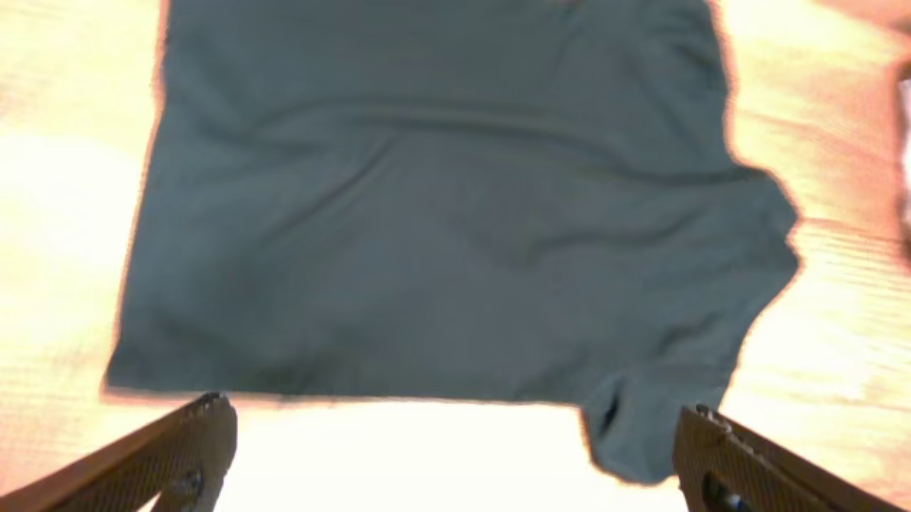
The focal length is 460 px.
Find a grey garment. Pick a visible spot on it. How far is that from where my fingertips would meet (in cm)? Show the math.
Where the fingertips would meet: pixel (453, 421), depth ≈ 9.5 cm
Grey garment: pixel (457, 218), depth ≈ 41.9 cm
Ahead = object depth − fingertip depth = 41.9 − 9.5 = 32.4 cm
Right of the fingertips ≈ 0.1 cm
Down from the fingertips ≈ -6.9 cm
Straight-line distance = √(ahead² + right² + down²) = √(32.4² + 0.1² + (-6.9)²) = 33.1 cm
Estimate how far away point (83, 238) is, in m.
0.35
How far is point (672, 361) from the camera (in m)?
0.46
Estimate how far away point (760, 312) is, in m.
0.49
